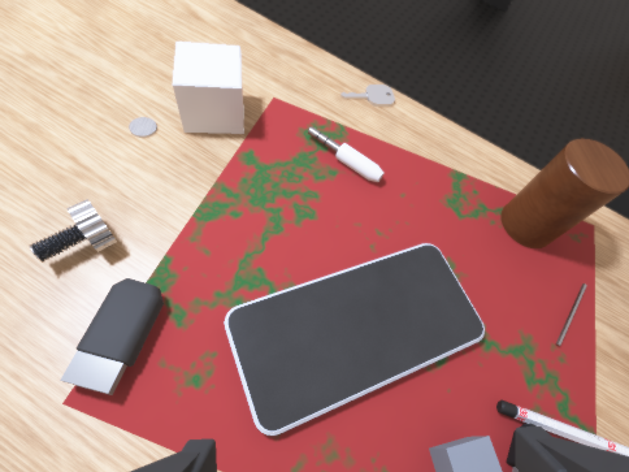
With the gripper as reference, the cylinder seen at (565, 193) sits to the right.
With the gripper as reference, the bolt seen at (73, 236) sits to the left.
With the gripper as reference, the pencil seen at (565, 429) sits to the right.
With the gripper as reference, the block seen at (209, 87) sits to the left.
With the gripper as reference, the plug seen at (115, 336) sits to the left.
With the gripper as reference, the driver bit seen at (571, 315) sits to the right.
